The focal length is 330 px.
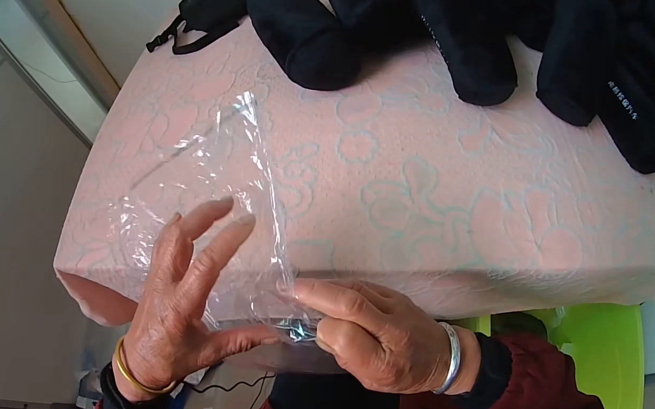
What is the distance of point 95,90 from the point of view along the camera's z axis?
3.187 feet

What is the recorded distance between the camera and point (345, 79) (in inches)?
18.85

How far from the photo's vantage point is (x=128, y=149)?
0.464 meters

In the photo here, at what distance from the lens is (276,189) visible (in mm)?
404

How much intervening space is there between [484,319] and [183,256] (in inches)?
23.67

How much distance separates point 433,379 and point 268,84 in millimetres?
477

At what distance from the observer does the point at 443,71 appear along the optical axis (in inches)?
20.19

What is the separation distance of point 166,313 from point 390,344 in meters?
0.150

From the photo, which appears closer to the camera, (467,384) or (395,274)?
(467,384)

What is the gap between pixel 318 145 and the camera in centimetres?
43.9

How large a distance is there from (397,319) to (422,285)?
19.7 centimetres

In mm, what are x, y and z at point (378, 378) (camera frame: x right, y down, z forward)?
(36, 110, 188)

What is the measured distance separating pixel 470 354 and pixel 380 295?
0.327ft

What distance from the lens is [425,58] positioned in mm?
535

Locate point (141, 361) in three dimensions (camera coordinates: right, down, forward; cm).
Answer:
(-13.7, 11.4, 19.2)

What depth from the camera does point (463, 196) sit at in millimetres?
387

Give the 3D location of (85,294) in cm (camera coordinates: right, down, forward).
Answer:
(-40.4, 13.9, 42.2)

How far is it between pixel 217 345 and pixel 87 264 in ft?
0.969

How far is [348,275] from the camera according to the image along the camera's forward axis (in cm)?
35.4
